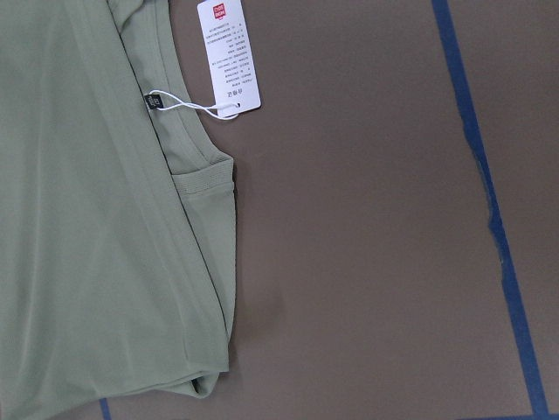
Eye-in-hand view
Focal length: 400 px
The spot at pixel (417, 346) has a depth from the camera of 304 millimetres.
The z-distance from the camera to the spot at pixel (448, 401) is 297 millimetres.
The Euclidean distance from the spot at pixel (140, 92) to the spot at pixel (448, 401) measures 359 millimetres.
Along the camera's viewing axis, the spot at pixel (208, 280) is 355 millimetres out.
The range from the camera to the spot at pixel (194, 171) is 351 millimetres.
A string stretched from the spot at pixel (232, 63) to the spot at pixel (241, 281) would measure 185 millimetres.
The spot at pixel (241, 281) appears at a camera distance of 348 millimetres.
